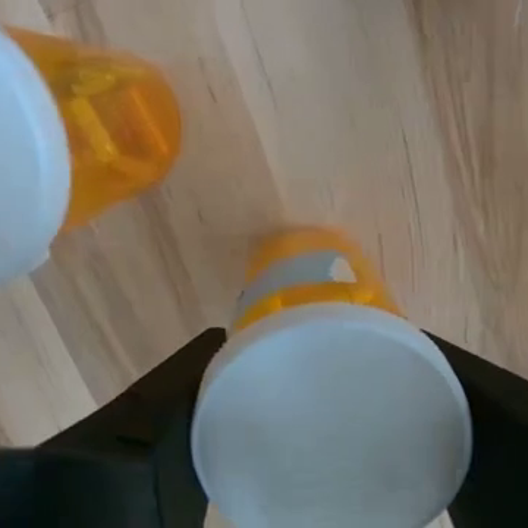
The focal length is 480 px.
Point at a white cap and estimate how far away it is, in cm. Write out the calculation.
Position in the image: (332, 430)
Endpoints: (195, 415), (468, 415)
Size in the image = 468 - 195 = 273 px
Physical size: about 3.9 cm
Distance from the camera = focal length * physical size / size in the image = 480 * 3.9 / 273 = 6.9 cm
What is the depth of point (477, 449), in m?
0.07
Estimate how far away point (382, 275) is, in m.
0.13
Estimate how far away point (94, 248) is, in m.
0.15
